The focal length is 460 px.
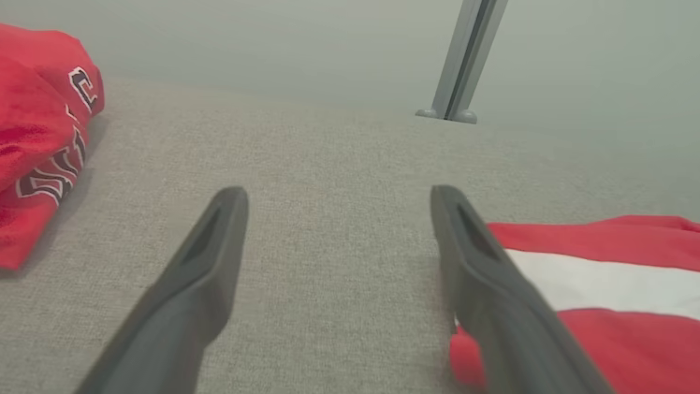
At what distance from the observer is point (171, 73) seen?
72.2cm

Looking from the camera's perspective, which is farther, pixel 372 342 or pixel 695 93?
pixel 695 93

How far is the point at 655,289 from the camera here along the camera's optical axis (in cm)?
22.8

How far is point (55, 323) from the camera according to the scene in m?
0.219

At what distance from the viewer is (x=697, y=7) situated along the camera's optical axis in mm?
697

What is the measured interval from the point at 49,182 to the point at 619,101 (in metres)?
0.862

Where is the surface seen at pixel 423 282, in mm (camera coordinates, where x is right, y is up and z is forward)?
(41, -48, 274)

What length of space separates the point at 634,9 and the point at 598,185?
474mm

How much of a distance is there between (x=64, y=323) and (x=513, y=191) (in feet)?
1.010

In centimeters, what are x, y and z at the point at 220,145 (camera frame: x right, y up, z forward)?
(-10.1, 4.0, 35.4)

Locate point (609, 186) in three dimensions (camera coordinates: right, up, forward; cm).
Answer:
(22.7, 0.9, 40.7)

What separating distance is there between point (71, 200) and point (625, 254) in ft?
1.048

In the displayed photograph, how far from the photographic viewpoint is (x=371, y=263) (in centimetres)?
27.9

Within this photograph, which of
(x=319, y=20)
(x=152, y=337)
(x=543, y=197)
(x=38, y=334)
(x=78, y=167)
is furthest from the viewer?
(x=319, y=20)

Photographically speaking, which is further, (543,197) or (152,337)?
(543,197)

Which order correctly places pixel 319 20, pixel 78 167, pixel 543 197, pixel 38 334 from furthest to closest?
pixel 319 20
pixel 543 197
pixel 78 167
pixel 38 334

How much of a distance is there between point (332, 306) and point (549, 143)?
1.044 ft

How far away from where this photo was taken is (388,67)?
741 millimetres

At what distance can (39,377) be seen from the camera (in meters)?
0.201

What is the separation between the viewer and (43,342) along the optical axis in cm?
21.1

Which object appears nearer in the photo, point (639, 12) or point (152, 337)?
point (152, 337)

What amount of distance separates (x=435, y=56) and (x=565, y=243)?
53.9 cm

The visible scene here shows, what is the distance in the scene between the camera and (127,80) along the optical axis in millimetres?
427
